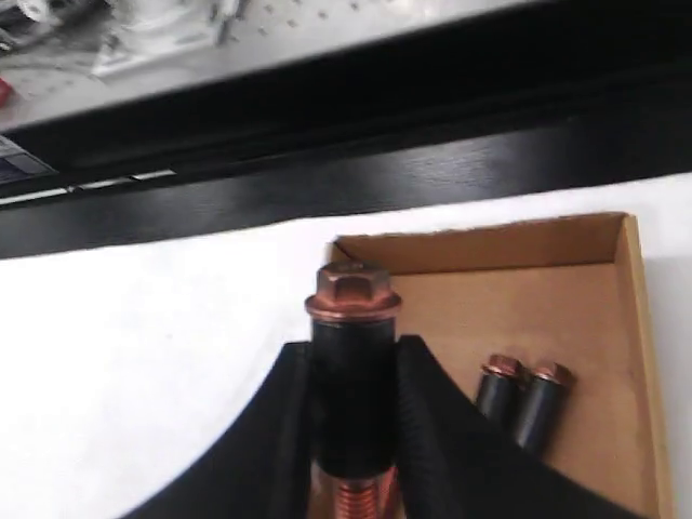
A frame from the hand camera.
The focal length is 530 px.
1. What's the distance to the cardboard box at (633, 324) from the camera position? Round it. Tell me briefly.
About 9 inches from the camera.
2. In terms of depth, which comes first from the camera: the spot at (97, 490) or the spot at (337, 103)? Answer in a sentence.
That would be the spot at (97, 490).
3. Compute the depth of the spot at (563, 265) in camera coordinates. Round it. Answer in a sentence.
The depth is 11 inches.
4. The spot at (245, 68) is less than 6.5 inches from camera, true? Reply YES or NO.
NO
